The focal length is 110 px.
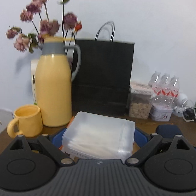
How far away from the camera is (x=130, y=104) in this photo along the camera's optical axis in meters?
0.490

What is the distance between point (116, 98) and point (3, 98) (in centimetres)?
87.3

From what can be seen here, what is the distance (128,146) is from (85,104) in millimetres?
410

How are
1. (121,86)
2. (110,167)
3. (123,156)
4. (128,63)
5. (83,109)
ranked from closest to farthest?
(110,167) → (123,156) → (128,63) → (121,86) → (83,109)

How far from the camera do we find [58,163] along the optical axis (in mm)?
57

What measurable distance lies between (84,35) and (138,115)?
48.0 cm

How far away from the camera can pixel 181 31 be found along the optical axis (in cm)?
44.1

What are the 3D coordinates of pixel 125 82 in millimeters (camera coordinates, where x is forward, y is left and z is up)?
(460, -113, 67)

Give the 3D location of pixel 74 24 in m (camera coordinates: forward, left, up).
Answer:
(0.340, 0.088, 0.267)

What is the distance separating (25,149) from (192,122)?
72.1cm

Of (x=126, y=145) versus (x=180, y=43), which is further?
(x=180, y=43)

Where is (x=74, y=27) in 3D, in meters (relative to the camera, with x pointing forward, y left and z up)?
(0.351, 0.089, 0.262)

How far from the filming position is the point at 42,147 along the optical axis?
74 millimetres

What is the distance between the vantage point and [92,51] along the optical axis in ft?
1.465

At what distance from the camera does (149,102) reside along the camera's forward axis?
0.468 metres

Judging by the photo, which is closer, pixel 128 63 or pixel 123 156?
pixel 123 156

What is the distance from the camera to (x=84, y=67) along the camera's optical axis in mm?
469

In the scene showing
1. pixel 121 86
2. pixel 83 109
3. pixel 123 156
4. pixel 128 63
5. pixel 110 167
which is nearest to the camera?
pixel 110 167

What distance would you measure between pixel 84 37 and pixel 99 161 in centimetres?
57.9

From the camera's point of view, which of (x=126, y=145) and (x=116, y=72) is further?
(x=116, y=72)

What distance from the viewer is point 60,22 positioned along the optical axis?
1.604 ft

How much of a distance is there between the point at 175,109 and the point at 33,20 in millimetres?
1027

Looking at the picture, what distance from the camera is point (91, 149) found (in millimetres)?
107
